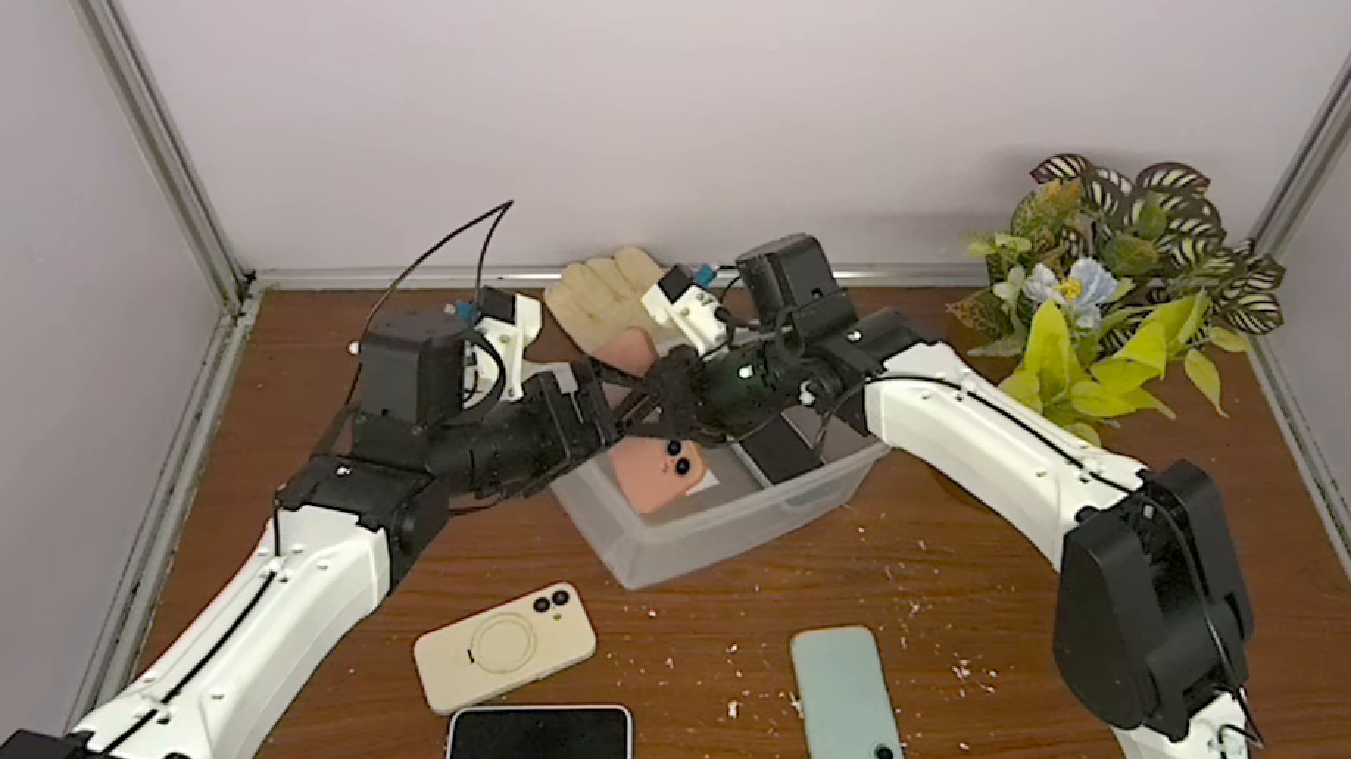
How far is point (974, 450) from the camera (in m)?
0.64
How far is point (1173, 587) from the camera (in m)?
0.60
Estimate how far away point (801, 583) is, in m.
0.99
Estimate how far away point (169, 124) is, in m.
1.10
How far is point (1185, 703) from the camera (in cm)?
60.3
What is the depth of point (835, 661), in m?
0.93
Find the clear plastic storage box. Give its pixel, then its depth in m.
(736, 502), 0.885 m
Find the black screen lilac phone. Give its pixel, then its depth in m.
(495, 755), 0.891 m
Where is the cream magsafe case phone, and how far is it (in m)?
(481, 659), 0.935 m
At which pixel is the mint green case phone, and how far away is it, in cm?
(852, 714), 90.4 cm
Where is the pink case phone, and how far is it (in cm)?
(655, 471), 85.5 cm
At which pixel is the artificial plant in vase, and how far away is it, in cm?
(1103, 291), 84.3 cm
